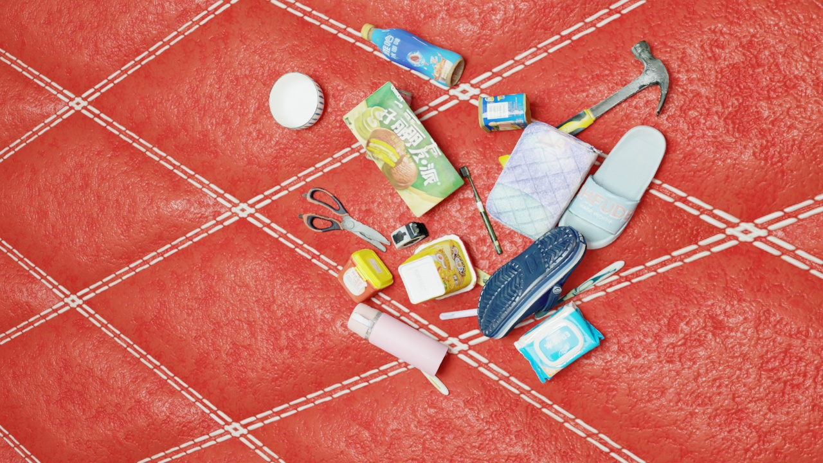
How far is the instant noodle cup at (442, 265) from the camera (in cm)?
110.3
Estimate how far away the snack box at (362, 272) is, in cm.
118.9
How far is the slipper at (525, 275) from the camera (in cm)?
106.1
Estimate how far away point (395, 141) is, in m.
1.089
